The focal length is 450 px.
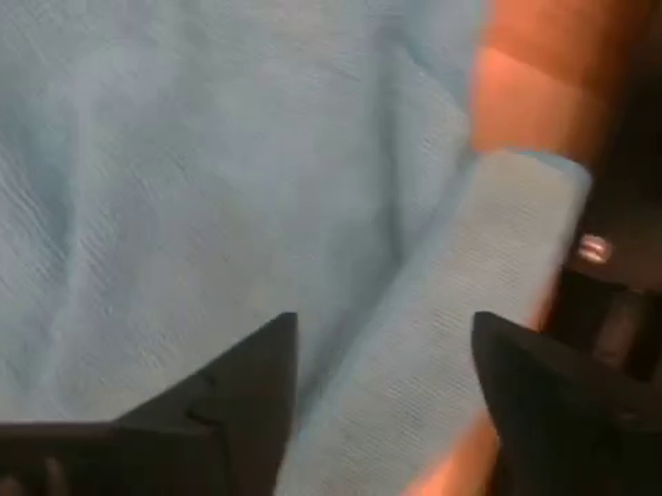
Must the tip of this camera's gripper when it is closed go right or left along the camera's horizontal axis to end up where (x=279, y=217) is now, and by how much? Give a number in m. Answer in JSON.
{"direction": "left", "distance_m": 0.029}

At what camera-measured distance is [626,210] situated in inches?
6.16

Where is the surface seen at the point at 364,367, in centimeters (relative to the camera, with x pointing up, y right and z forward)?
(-3.9, 1.1, 14.8)

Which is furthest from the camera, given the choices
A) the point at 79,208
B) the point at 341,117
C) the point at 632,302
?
the point at 632,302

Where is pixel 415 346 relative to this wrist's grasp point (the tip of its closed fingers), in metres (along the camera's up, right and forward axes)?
(-0.014, 0.015, 0.042)

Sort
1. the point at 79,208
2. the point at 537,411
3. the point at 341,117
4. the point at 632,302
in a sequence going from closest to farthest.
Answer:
1. the point at 537,411
2. the point at 79,208
3. the point at 341,117
4. the point at 632,302

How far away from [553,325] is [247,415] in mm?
154

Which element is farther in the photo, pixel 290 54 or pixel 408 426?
pixel 408 426

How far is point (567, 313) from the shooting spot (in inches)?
6.96

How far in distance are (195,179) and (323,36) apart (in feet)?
0.183

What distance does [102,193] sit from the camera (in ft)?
0.387

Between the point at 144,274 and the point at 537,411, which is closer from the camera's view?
the point at 537,411

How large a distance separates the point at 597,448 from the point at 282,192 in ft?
0.334

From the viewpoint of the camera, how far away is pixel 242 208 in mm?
132

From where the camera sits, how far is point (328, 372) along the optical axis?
0.149 metres

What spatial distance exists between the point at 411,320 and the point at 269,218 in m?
0.058

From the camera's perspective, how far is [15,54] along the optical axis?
10.9 centimetres

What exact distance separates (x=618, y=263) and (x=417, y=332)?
0.081 meters

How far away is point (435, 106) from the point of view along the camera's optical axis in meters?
0.147

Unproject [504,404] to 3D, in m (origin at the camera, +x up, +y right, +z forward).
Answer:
(-0.032, 0.035, 0.089)

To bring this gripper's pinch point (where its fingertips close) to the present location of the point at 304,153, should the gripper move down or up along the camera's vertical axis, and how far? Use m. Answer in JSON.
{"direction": "up", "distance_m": 0.048}

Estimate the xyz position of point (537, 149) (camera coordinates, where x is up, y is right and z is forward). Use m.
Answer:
(0.036, 0.076, 0.163)

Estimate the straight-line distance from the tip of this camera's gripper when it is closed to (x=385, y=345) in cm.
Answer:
4.3

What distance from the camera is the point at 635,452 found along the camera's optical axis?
55 millimetres

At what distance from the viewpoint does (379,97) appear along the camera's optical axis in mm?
140

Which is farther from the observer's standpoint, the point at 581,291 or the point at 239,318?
the point at 581,291

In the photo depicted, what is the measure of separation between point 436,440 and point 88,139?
14.7 cm
